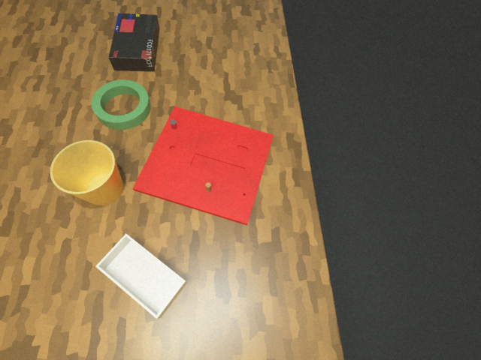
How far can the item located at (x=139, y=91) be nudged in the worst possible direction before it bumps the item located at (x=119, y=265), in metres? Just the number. 0.22
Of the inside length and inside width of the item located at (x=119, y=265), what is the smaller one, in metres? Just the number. 0.06
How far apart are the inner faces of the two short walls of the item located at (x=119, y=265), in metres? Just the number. 0.11
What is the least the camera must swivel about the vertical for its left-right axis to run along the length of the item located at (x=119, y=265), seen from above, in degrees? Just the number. 35
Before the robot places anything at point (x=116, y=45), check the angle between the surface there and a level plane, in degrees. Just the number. 0
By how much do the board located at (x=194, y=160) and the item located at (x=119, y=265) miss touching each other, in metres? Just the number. 0.08
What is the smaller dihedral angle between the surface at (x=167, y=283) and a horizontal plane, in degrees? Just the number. 0
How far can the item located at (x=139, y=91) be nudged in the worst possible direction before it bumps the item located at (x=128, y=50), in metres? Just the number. 0.05
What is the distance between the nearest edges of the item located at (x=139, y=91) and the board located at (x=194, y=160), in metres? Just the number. 0.05
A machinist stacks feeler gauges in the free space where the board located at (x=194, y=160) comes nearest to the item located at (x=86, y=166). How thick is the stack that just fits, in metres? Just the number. 0.02
